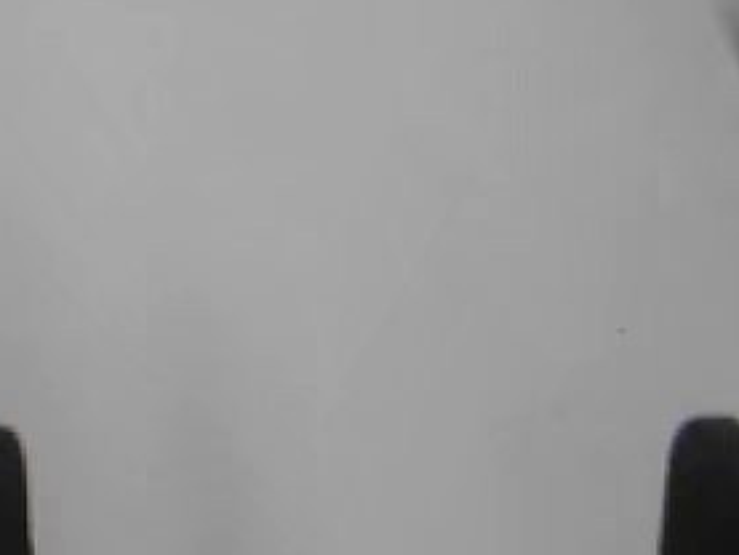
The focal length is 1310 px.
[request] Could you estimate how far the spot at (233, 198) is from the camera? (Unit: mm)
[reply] 459
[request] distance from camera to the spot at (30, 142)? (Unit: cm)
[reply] 47.2
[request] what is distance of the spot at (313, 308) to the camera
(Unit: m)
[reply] 0.432
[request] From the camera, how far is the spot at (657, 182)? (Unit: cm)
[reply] 46.8
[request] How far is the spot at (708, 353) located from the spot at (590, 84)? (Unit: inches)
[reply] 4.8
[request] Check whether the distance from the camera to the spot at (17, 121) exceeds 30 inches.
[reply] nope
